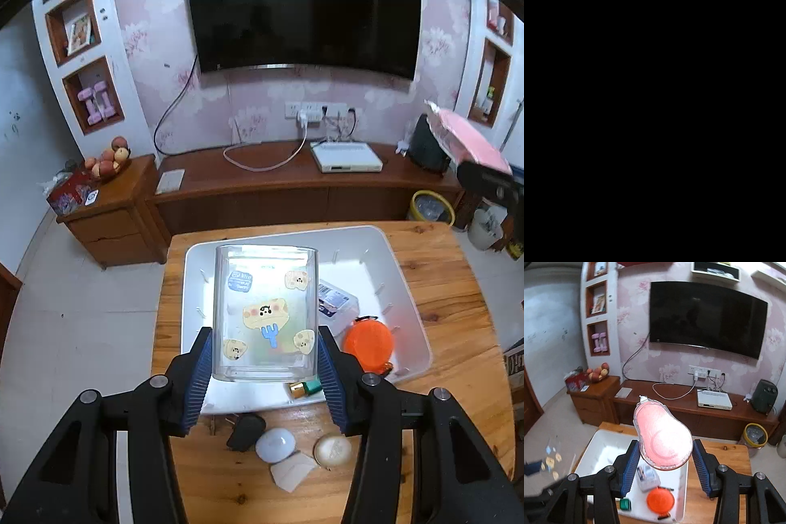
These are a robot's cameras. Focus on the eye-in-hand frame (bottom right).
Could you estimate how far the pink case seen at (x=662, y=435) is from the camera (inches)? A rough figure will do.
Roughly 4 in
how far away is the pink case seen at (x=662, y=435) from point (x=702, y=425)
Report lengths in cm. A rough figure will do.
Roughly 113 cm
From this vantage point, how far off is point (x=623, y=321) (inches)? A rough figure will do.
Roughly 46 in
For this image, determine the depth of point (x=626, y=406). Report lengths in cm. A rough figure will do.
Roughly 126 cm
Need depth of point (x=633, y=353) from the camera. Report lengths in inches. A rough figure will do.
Roughly 53 in
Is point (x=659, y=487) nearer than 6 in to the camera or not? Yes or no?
No
